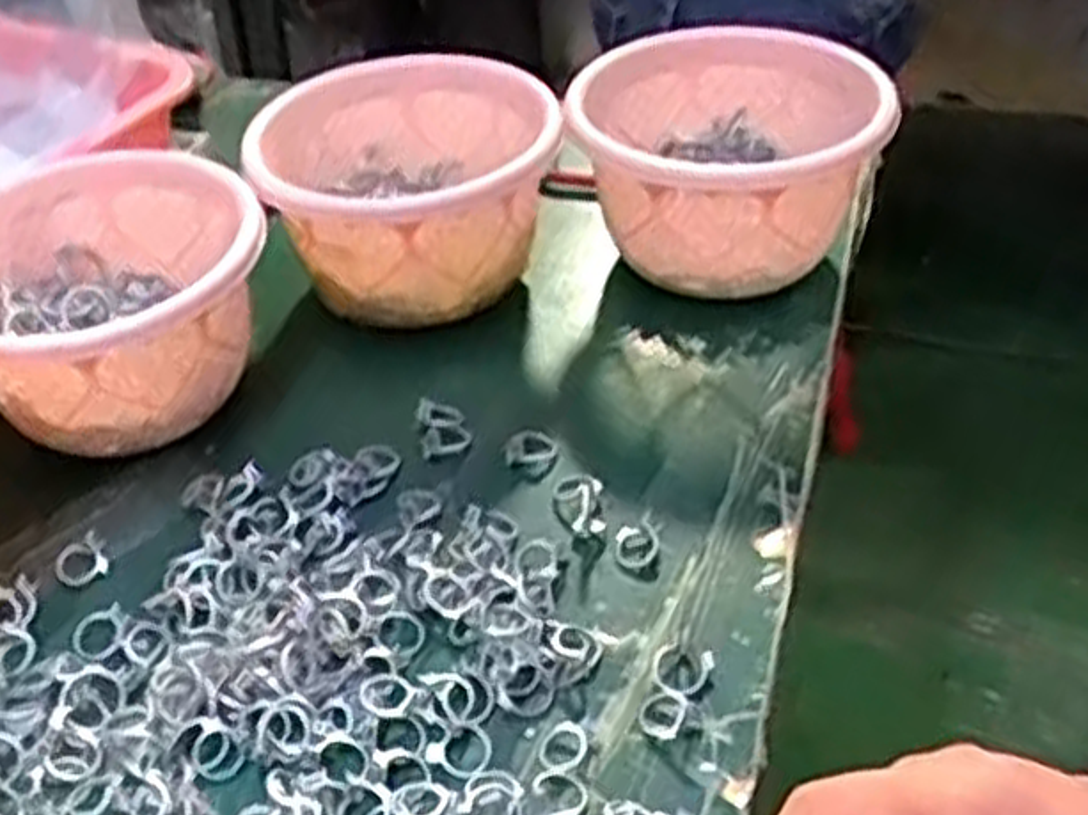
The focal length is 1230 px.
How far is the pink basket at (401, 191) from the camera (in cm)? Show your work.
Edge pixels: (239, 159), (555, 159)
Physical size: about 15.2 cm
Apparent size = 555 - 239 = 316 px
Depth = focal length * physical size / apparent size = 1230 * 15.2 / 316 = 59.2 cm
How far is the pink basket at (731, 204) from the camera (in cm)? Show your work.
Edge pixels: (565, 117), (901, 117)
Physical size: about 15.9 cm
Apparent size = 901 - 565 = 336 px
Depth = focal length * physical size / apparent size = 1230 * 15.9 / 336 = 58.2 cm
